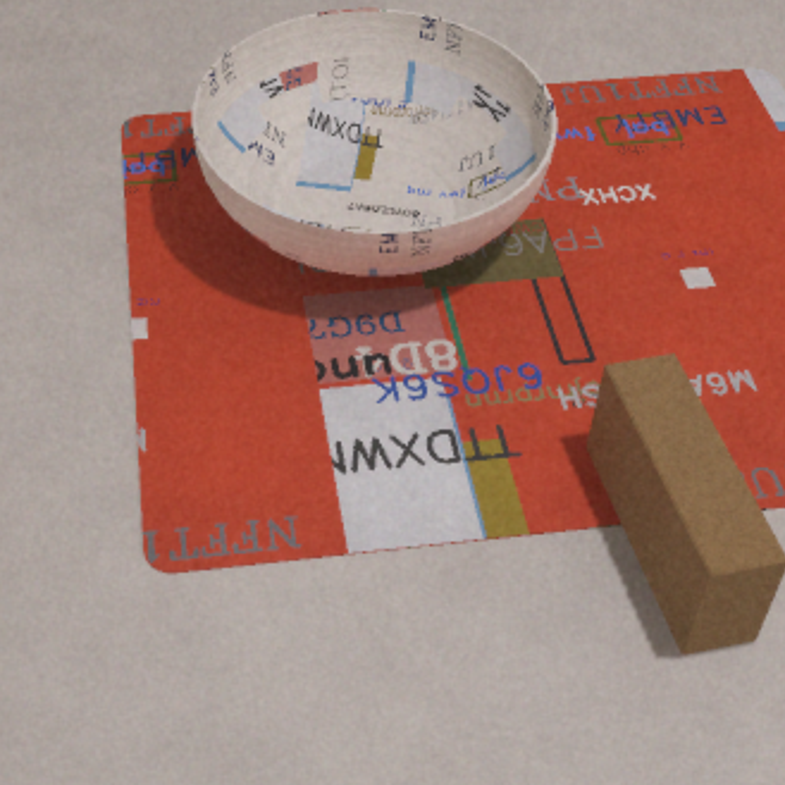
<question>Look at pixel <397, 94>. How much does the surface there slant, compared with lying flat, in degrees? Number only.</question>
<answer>46</answer>
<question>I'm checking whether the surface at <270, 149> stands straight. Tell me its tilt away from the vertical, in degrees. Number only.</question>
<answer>52</answer>
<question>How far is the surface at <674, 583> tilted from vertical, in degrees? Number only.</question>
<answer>0</answer>
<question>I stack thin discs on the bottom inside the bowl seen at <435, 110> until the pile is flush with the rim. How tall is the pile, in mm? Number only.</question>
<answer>59</answer>
